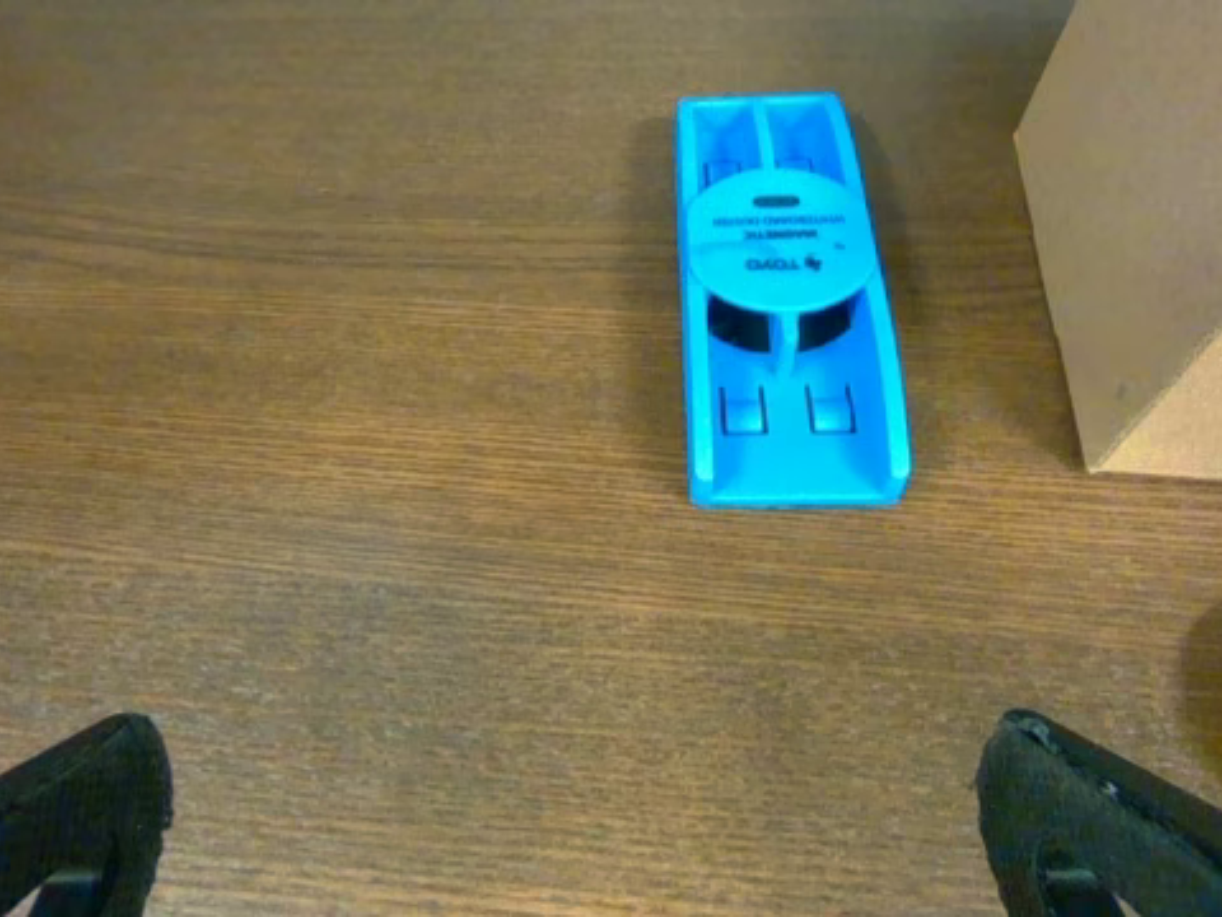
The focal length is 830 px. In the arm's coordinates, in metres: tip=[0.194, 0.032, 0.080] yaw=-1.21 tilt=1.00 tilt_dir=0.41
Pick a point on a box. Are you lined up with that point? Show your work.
Box: pixel (1205, 136)
Going straight down, the gripper lands at: (608, 847)
Gap right in the picture ≈ 0.131 m
Gap up in the picture ≈ 0.128 m
Picture right, in the arm's axes = (cos(yaw), sin(yaw)) = (cos(-1.21), sin(-1.21)) = (0.353, -0.936)
Picture up, in the arm's axes = (-sin(yaw), cos(yaw)) = (0.936, 0.353)
Move = gap right × picture right + gap up × picture up = 0.131 × (0.353, -0.936) + 0.128 × (0.936, 0.353) = (0.166, -0.077) m
Target = tip + move = (0.194, 0.032) + (0.166, -0.077) = (0.360, -0.045) m
Length of the move = √(0.166² + (-0.077)²) = 0.183 m
Lined up (within 0.02 m)? 0.183 ≥ 0.02, so no
